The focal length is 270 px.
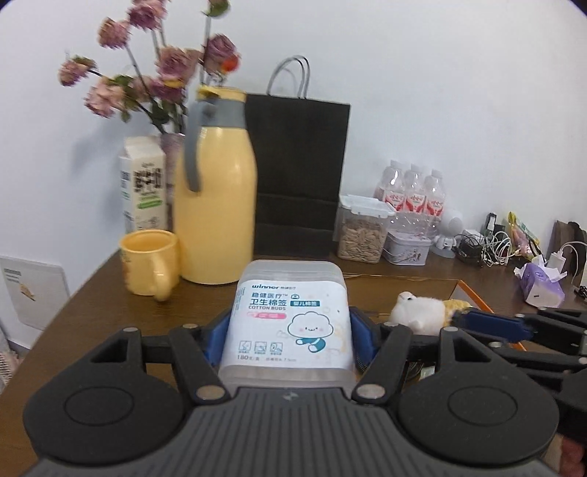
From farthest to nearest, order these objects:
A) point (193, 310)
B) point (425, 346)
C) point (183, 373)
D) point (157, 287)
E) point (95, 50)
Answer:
point (95, 50) → point (193, 310) → point (157, 287) → point (425, 346) → point (183, 373)

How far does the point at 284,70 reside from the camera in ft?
1.788

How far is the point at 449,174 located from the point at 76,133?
1.063m

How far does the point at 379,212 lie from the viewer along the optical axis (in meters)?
0.543

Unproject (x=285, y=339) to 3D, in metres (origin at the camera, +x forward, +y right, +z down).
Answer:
(0.114, -0.002, 0.041)

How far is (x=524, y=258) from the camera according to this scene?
67.0 cm

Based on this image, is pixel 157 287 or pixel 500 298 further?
pixel 500 298

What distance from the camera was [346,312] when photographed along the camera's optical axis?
128mm

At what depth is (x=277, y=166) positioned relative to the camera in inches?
20.99

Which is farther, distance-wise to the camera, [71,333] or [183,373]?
[71,333]

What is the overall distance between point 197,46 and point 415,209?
681mm

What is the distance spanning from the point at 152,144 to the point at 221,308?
33.9cm

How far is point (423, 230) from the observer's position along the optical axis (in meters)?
0.668

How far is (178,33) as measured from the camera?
477 millimetres

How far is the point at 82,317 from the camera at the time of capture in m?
0.304

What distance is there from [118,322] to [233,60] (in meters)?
0.423

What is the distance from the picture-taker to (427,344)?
0.090m

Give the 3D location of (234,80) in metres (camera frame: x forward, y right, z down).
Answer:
(0.546, -0.131, -0.384)

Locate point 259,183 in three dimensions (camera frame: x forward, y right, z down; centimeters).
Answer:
(54.4, -6.4, -12.5)

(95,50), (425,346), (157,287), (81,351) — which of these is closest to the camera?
(425,346)

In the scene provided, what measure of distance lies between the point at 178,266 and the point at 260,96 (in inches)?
14.10

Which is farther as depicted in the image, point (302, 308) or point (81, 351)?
point (81, 351)

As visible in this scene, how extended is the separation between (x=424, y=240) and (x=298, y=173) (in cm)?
33.6
